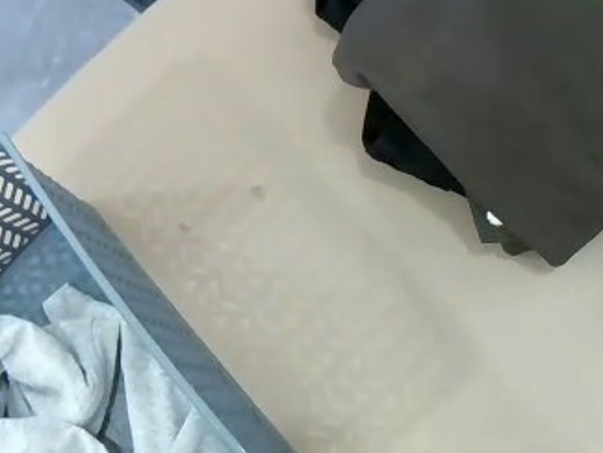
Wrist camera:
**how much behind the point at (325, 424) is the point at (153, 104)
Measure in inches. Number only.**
3.0

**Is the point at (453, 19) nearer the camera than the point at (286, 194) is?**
Yep.

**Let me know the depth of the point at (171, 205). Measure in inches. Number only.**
19.2

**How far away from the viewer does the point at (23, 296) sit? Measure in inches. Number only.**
19.3

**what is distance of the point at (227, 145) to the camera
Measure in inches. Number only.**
19.3

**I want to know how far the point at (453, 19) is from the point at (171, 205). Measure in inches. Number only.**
9.8

